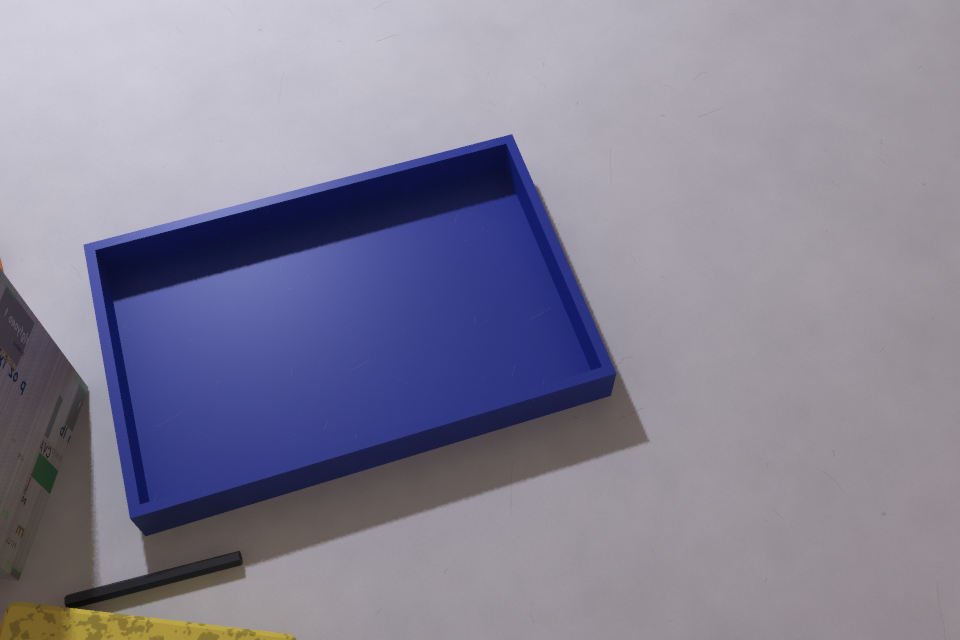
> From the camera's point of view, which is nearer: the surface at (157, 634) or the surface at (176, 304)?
The surface at (157, 634) is nearer the lens.
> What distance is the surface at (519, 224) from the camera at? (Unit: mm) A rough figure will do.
I'd estimate 506mm.
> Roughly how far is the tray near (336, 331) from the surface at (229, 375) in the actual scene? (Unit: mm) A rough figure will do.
Straight line: 51mm.
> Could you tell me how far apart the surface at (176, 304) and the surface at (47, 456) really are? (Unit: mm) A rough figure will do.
Around 89mm.
